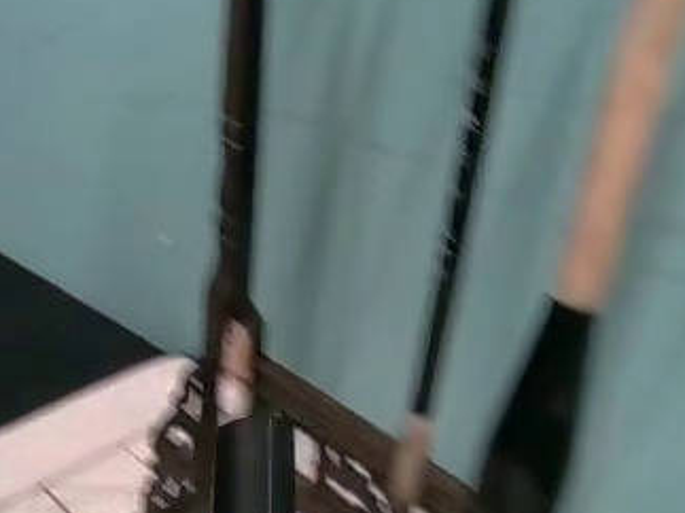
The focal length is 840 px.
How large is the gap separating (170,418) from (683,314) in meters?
0.30

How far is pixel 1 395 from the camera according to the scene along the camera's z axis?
2.149ft

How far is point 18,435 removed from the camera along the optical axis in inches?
23.82

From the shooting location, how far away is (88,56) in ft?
2.42

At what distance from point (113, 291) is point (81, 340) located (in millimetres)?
90

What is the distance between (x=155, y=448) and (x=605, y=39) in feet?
1.15

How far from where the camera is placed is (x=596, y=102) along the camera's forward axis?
0.48m

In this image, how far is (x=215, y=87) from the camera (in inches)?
25.60

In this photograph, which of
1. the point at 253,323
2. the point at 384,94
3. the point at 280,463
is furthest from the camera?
the point at 384,94

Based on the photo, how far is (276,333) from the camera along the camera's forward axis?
699mm

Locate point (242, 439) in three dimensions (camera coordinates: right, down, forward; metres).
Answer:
(-0.021, 0.038, 0.169)

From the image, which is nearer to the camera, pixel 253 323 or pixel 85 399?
pixel 253 323

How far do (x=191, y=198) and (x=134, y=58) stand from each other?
12.9cm

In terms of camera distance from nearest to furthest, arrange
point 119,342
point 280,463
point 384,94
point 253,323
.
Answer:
point 280,463
point 253,323
point 384,94
point 119,342

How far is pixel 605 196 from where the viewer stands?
0.34 m

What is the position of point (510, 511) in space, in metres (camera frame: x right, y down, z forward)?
(0.074, 0.116, 0.387)

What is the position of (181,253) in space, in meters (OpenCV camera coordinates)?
(-0.144, -0.003, 0.734)

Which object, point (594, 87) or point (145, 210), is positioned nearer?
point (594, 87)

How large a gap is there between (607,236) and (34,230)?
0.69 metres

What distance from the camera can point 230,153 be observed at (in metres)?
0.43

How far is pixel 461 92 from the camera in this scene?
52.9 cm

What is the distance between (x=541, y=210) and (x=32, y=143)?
54.5 centimetres
